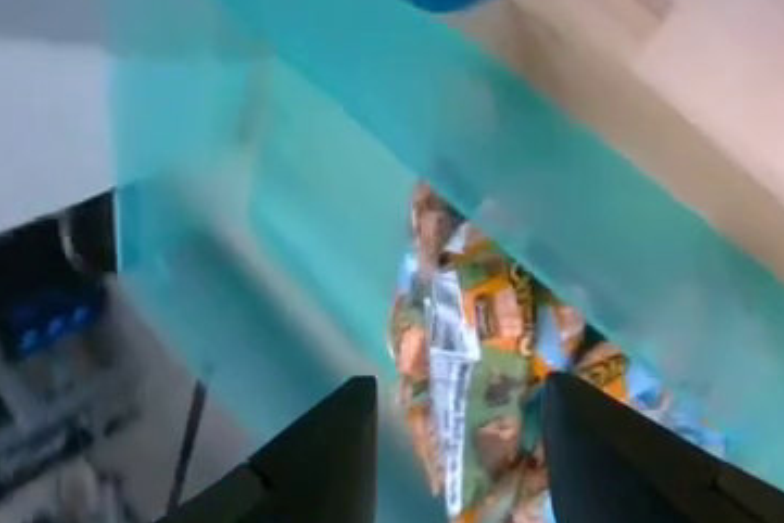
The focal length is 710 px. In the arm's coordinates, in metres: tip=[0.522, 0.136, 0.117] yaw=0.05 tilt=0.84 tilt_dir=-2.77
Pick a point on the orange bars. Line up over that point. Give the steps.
Orange bars: at (485, 378)
Going straight down, the gripper lands at: (772, 190)
Gap right in the image ≈ -0.057 m
Gap up in the image ≈ -0.074 m
Image right, in the arm's axes = (cos(yaw), sin(yaw)) = (cos(0.05), sin(0.05)) = (0.999, 0.050)
Image up, in the arm's axes = (-sin(yaw), cos(yaw)) = (-0.050, 0.999)
Move = gap right × image right + gap up × image up = -0.057 × (0.999, 0.050) + (-0.074) × (-0.050, 0.999) = (-0.053, -0.077) m
New position = tip + move = (0.522, 0.136) + (-0.053, -0.077) = (0.469, 0.059) m
Distance to move = √((-0.053)² + (-0.077)²) = 0.093 m
Lined up before moving (within 0.02 m)? 0.093 ≥ 0.02, so no
